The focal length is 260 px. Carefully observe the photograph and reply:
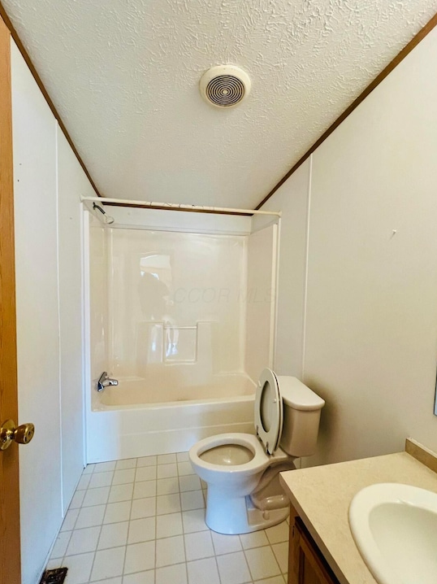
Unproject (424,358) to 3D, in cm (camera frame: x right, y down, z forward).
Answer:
(79, 25, 96)

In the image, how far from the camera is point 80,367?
1908mm

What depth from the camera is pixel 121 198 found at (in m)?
2.49

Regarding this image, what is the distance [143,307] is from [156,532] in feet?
6.23

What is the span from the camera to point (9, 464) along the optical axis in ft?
2.40

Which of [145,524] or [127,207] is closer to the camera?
[145,524]

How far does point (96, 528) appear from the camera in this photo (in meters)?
1.46

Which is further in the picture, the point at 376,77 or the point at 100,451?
the point at 100,451

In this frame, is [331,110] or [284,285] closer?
[331,110]

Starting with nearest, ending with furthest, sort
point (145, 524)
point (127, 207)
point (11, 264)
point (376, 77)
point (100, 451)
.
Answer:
point (11, 264) < point (376, 77) < point (145, 524) < point (100, 451) < point (127, 207)

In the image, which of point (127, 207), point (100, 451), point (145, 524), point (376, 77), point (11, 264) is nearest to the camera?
point (11, 264)

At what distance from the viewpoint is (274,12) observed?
915 mm

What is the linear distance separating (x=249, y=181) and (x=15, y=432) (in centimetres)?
207

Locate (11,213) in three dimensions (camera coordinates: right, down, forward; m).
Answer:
(-0.59, -0.22, 0.75)

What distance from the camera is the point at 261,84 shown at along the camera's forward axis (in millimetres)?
1193

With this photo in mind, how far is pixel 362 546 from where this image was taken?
0.59 metres

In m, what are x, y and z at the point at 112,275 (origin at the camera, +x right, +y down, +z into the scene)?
(-1.12, -0.18, 2.76)

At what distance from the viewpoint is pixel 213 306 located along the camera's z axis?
2997 mm

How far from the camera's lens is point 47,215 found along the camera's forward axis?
1297 millimetres

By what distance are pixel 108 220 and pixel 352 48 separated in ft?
6.80

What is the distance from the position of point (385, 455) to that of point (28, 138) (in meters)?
1.99

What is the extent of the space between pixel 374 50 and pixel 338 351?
4.52 ft

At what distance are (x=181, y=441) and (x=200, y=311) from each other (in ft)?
4.29
